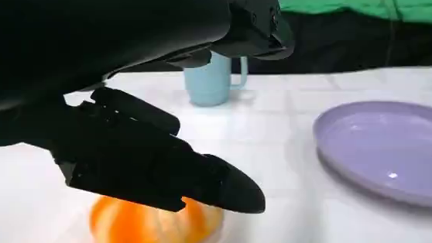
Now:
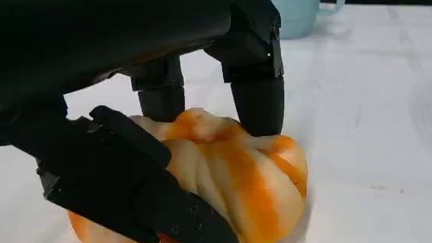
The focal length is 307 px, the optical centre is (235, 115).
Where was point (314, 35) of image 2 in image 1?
[229, 102]
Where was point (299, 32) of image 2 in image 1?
[218, 101]
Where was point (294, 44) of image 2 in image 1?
[215, 110]
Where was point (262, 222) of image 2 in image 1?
[196, 215]
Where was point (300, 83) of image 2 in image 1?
[219, 139]
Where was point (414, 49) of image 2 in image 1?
[294, 108]
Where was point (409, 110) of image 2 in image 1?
[285, 150]
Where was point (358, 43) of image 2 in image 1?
[259, 106]
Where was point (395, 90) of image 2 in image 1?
[278, 138]
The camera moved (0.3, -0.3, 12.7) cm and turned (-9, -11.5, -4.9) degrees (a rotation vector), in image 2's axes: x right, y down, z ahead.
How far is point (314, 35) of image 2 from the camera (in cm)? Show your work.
In image 1: (229, 102)
Lens distortion: small
Corrected for the turn = (229, 102) rotated by (9, 11.5, 4.9) degrees = (295, 54)
Disparity in x = 295 - 314 = -19 px
Pixels from centre = 295 - 235 = 60 px
Depth = (focal length × move right - pixels from centre × move ahead) / disparity = (307 × 0.3 - 60 × 12.7) / (-19) = (92.1 - 762) / (-19) = -669.9 / (-19) = 35.3 cm
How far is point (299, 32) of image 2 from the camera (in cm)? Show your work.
In image 1: (218, 101)
Lens distortion: small
Corrected for the turn = (218, 101) rotated by (9, 11.5, 4.9) degrees = (284, 53)
Disparity in y = 53 - 32 = 21 px
Pixels from centre = 53 - 115 = -62 px
Depth = (focal length × move down - pixels from centre × move ahead) / disparity = (307 × (-0.3) - (-62) × 12.7) / 21 = (-92.1 - (-787.4)) / 21 = 695.3 / 21 = 33.1 cm
